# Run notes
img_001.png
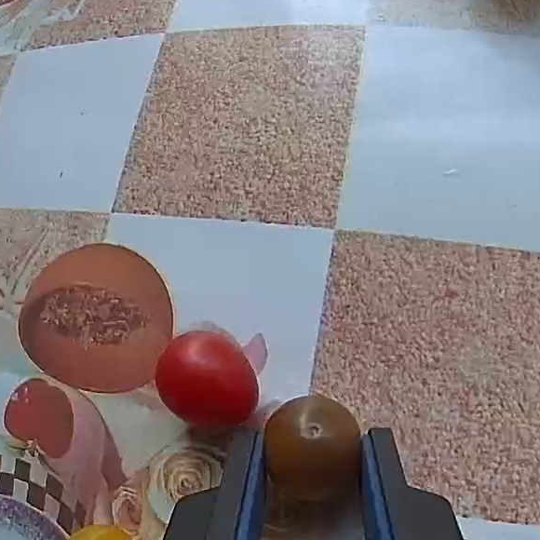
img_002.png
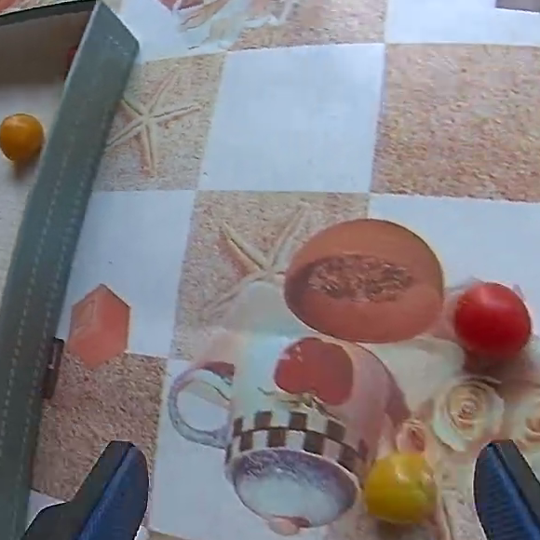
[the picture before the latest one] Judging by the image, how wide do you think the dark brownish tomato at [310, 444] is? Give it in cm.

2.0 cm

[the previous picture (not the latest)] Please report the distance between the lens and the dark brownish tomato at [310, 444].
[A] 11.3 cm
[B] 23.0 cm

A

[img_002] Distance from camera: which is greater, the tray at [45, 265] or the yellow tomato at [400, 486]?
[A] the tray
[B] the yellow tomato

A

